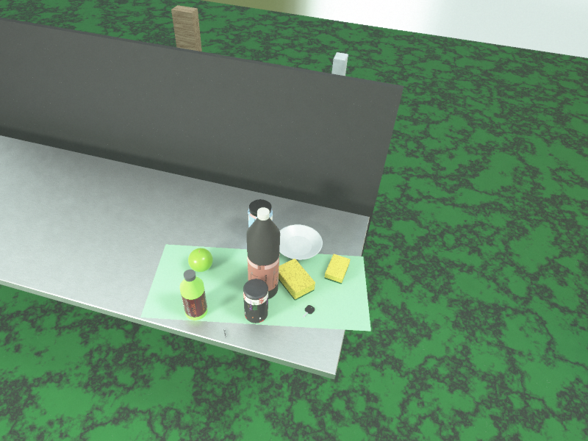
Prompt: What is the depth value of the plate near (300, 242)?
Response: about 141cm

Prompt: For the log: distance between the spot at pixel (127, 91) and the sponge near (336, 269)?
Response: about 102cm

Prompt: I'd like the distance from the camera to the spot at pixel (257, 265).
Response: about 113cm

Prompt: Based on this photo, what's the distance between the plate near (300, 242) and the bottle near (193, 296)?
Response: about 43cm

Prompt: Range to the bottle near (193, 296)?
Response: about 111cm

Prompt: If you measured straight from the spot at pixel (286, 273) to the can near (256, 300) with a ruler, what would you get?
Response: about 18cm

